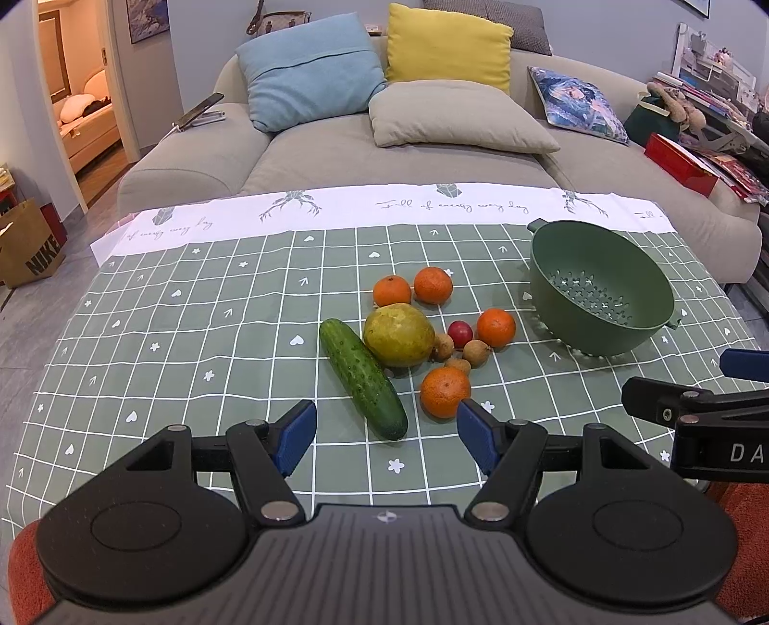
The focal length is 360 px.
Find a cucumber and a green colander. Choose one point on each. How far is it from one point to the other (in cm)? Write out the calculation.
Cucumber: at (375, 398), depth ~ 30.1 cm
Green colander: at (599, 293), depth ~ 43.7 cm
Difference across the image ~ 32.5 cm
Depth difference = 43.7 - 30.1 = 13.6 cm
Straight-line distance = sqrt(difference across the image**2 + depth difference**2) = sqrt(32.5**2 + 13.6**2) = 35.2 cm
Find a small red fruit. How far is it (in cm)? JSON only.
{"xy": [460, 332], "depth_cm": 36.9}
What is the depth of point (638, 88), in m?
1.03
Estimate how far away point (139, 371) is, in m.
0.35
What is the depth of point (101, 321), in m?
0.40
